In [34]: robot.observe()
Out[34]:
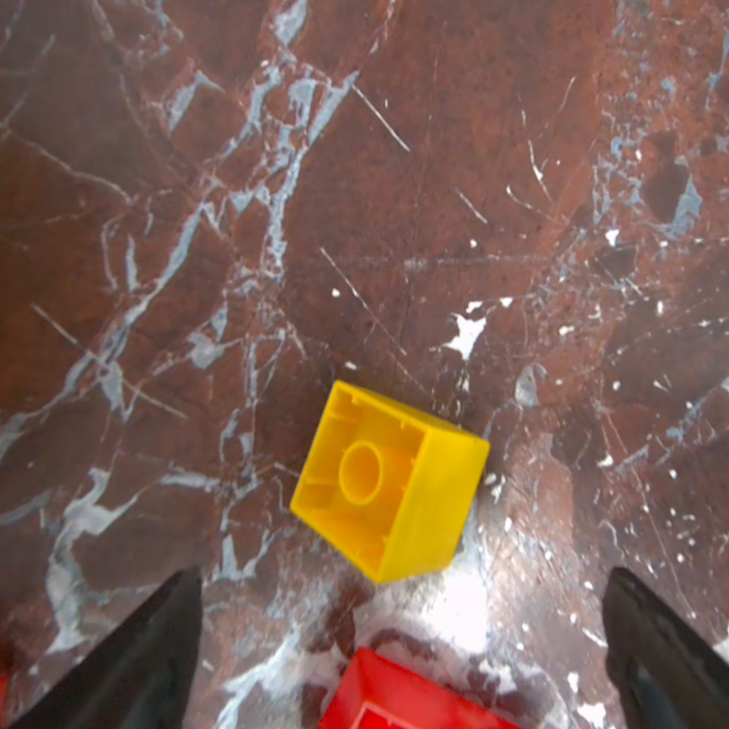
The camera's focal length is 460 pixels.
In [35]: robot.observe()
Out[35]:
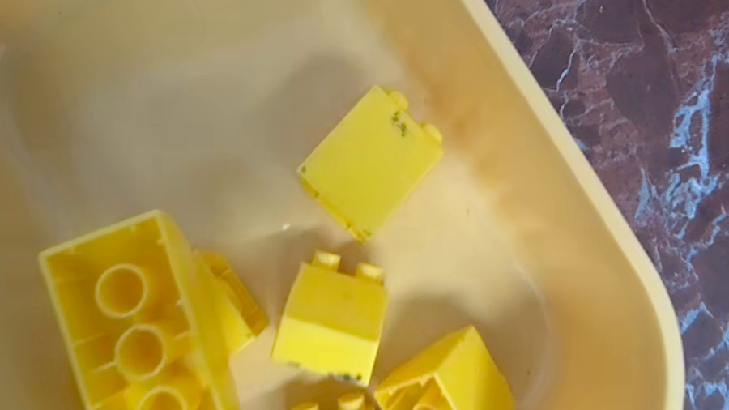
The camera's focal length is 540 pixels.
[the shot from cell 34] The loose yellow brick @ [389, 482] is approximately 0.04 metres in width.
